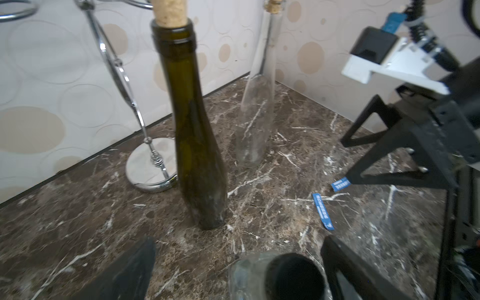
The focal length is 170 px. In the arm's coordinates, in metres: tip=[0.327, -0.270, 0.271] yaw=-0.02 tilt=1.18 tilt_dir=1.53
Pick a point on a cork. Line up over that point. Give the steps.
Cork: pixel (169, 9)
Going straight down, the gripper lands at: (230, 285)
Error right in the picture ≈ -0.043 m
Error up in the picture ≈ 0.095 m
Picture right, in the arm's axes = (cos(yaw), sin(yaw)) = (cos(-0.02), sin(-0.02)) = (1.000, -0.020)
Picture up, in the arm's axes = (-sin(yaw), cos(yaw)) = (0.020, 1.000)
Move = error right × picture right + error up × picture up = -0.043 × (1.000, -0.020) + 0.095 × (0.020, 1.000) = (-0.041, 0.096) m
Goal = tip + move = (0.327, -0.270) + (-0.041, 0.096) = (0.286, -0.174) m
Distance to move = √((-0.041)² + 0.096²) = 0.104 m
Lined up before moving (within 0.02 m)? 0.104 ≥ 0.02, so no
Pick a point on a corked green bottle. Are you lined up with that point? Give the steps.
Corked green bottle: pixel (200, 170)
Going straight down, the gripper lands at: (230, 285)
Error right in the picture ≈ -0.040 m
Error up in the picture ≈ 0.088 m
Picture right, in the arm's axes = (cos(yaw), sin(yaw)) = (cos(-0.02), sin(-0.02)) = (1.000, -0.020)
Picture up, in the arm's axes = (-sin(yaw), cos(yaw)) = (0.020, 1.000)
Move = error right × picture right + error up × picture up = -0.040 × (1.000, -0.020) + 0.088 × (0.020, 1.000) = (-0.038, 0.089) m
Goal = tip + move = (0.327, -0.270) + (-0.038, 0.089) = (0.289, -0.181) m
Distance to move = √((-0.038)² + 0.089²) = 0.097 m
Lined up (within 0.02 m)? 0.097 ≥ 0.02, so no
